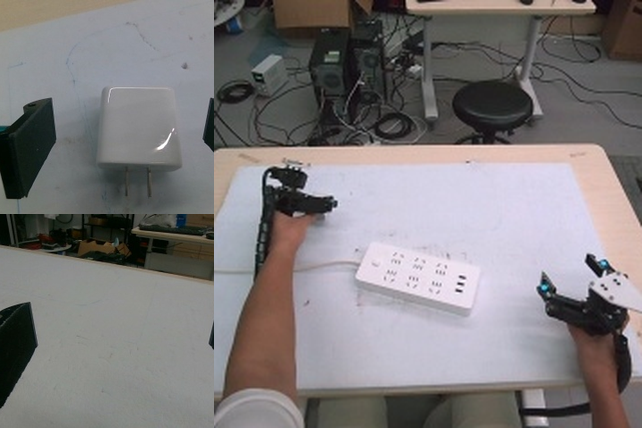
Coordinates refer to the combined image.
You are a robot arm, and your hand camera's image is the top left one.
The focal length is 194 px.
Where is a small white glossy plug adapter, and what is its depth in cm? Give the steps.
Position in the image: (140, 128)
Endpoints: (98, 141), (179, 141)
Size in pixels = 179 − 98 = 81 px
Physical size ≈ 4.4 cm
Distance = focal length × physical size / size in pixels = 194 × 4.4 / 81 = 10.5 cm
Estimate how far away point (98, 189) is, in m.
0.121
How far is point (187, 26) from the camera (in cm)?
17.9
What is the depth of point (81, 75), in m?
0.160
